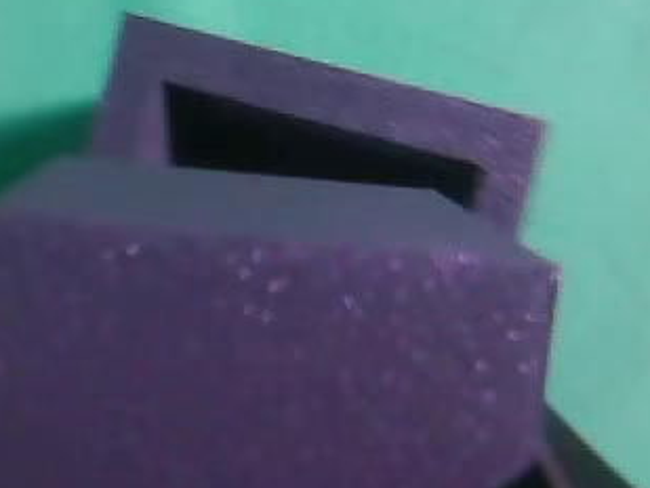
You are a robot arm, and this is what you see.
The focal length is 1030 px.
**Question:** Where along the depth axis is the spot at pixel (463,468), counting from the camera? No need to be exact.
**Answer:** 10 cm

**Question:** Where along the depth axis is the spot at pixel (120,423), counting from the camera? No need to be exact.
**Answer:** 9 cm

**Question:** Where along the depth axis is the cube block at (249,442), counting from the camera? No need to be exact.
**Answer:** 9 cm

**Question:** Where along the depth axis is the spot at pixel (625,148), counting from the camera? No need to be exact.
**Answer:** 29 cm

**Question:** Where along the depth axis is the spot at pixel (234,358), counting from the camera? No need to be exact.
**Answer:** 9 cm

